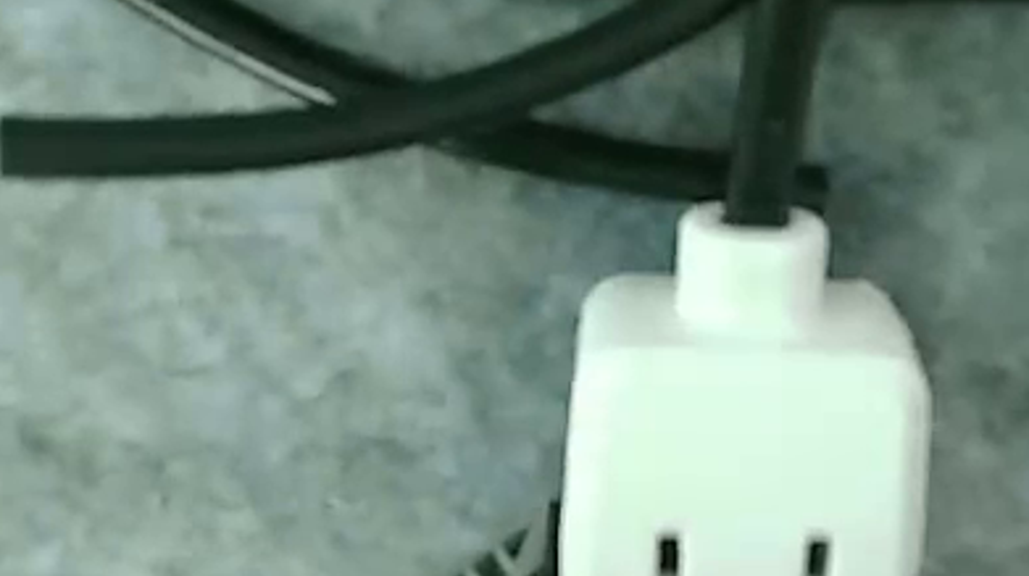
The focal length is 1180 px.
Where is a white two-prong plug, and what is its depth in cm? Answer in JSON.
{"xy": [740, 537], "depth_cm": 9.4}
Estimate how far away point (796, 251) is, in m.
0.090
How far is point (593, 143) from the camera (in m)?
0.101
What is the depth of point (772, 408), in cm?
9.1
